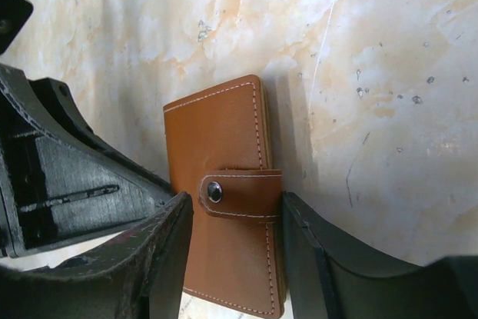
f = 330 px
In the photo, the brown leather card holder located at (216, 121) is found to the left of the gripper.
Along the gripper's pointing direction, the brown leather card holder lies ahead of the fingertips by 3.5 centimetres.
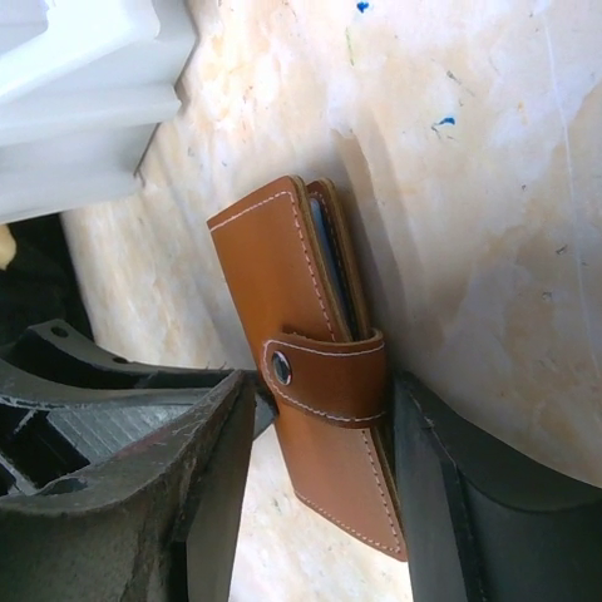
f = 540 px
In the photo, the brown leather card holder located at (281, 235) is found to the left of the gripper.
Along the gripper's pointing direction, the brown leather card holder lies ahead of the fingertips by 2.5 centimetres.
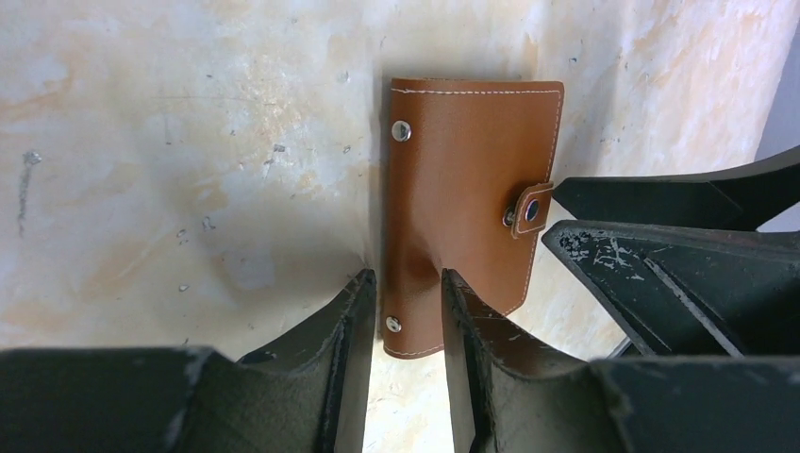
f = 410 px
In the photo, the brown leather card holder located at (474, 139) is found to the right of the gripper.
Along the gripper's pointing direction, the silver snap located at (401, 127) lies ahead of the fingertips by 2.4 centimetres.
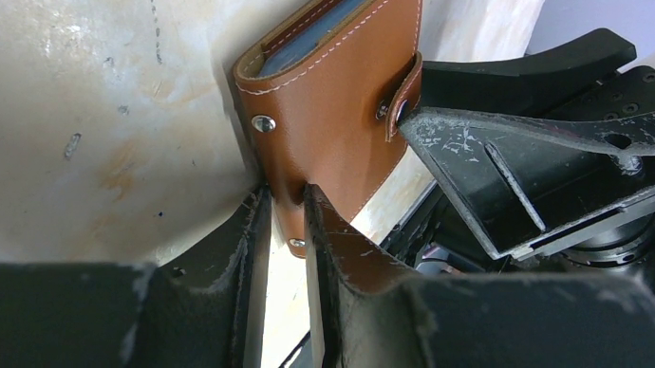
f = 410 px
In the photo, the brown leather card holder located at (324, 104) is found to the right of the gripper.
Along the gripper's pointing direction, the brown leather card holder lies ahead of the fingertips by 1.0 centimetres.
